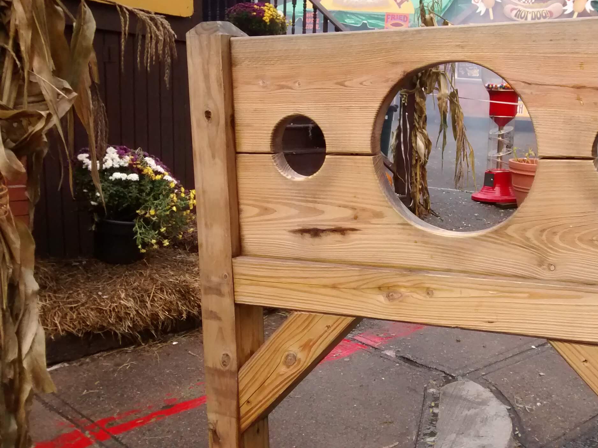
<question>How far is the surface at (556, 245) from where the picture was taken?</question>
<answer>Roughly 1.80 m</answer>
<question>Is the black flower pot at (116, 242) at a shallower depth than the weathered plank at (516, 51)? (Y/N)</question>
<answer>N</answer>
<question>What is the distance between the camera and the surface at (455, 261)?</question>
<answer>Roughly 1.85 m</answer>
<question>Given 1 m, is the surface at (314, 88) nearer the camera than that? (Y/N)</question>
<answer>N</answer>
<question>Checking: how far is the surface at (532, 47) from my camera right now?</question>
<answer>Roughly 1.77 m</answer>
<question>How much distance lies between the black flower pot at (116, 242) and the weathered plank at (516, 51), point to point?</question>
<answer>Roughly 2.08 m</answer>
